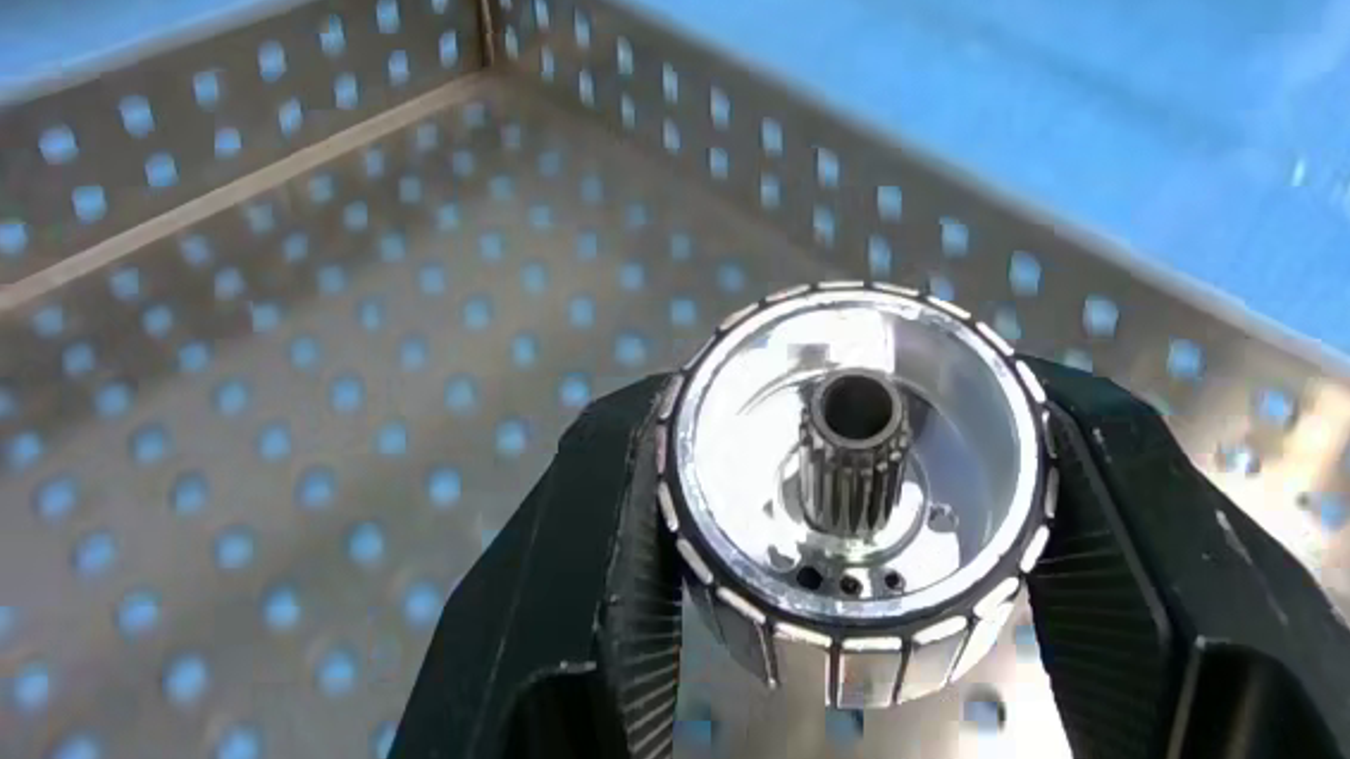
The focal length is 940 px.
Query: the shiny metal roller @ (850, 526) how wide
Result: 1.4 in
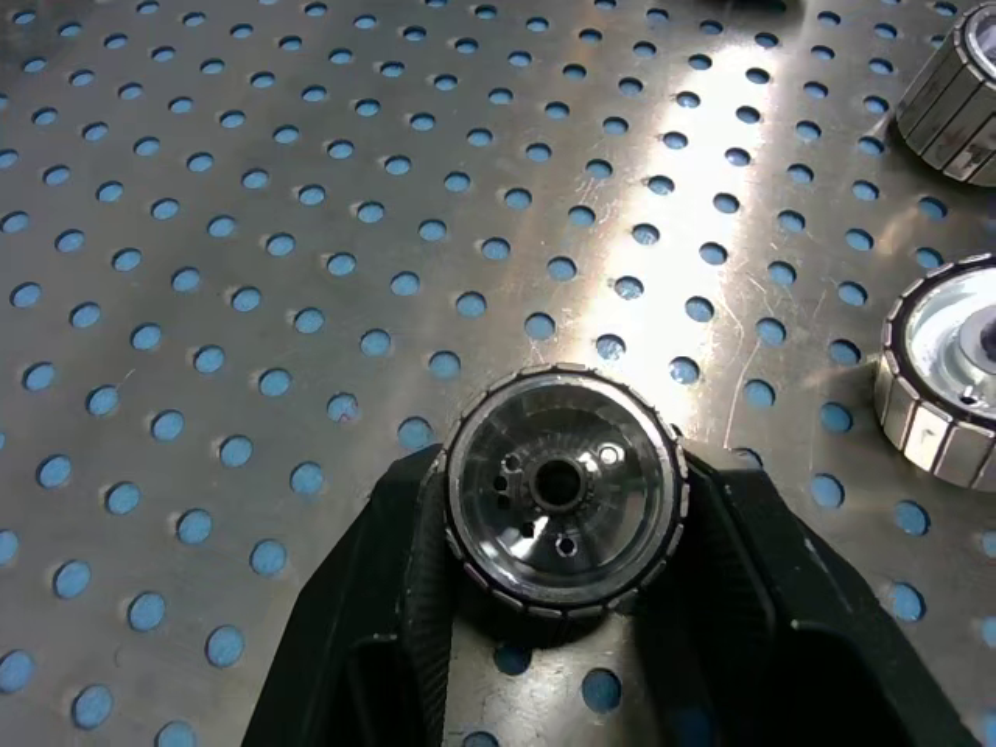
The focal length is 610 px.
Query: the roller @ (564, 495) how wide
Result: 1.5 in
